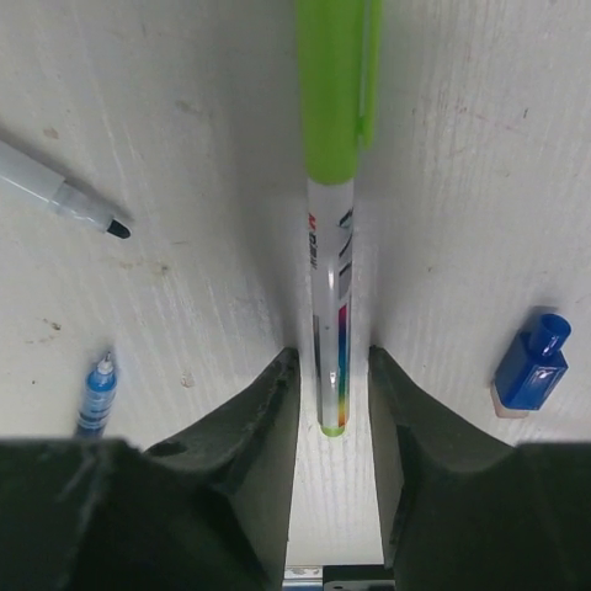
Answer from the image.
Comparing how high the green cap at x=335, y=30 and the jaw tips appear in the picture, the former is higher.
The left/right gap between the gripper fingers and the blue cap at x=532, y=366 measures 57 mm right.
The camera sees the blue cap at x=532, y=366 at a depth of 138 mm.
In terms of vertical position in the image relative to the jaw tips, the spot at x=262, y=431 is further down.
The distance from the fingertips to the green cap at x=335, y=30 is 94 mm.
